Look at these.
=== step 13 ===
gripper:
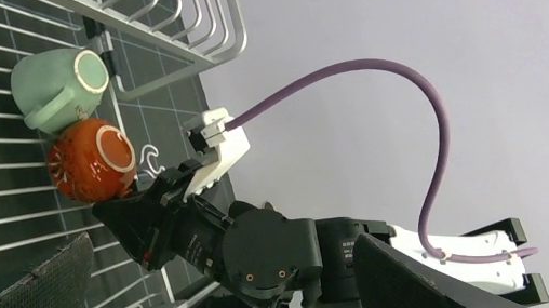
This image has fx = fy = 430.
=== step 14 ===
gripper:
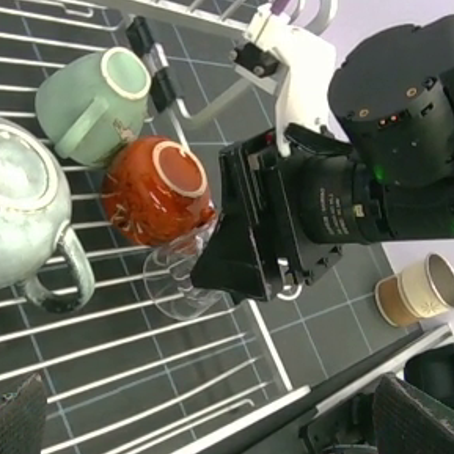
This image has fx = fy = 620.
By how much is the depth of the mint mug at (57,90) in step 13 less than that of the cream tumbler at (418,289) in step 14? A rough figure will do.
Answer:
36 centimetres
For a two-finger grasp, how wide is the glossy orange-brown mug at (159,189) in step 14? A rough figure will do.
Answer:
approx. 8 centimetres
